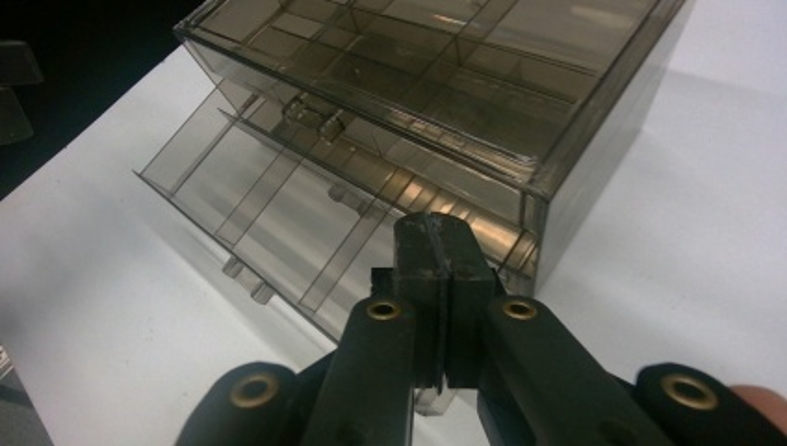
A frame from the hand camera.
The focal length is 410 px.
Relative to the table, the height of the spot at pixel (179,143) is 55 mm.
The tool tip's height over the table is 116 mm.
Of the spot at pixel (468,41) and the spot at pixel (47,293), the spot at pixel (468,41) is higher.
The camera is 217 mm above the table.
